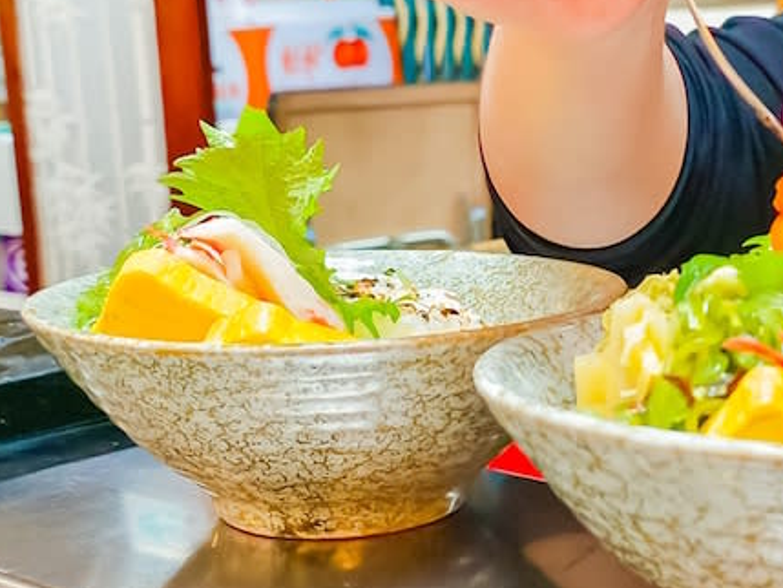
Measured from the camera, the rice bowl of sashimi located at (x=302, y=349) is 59.6 centimeters away.
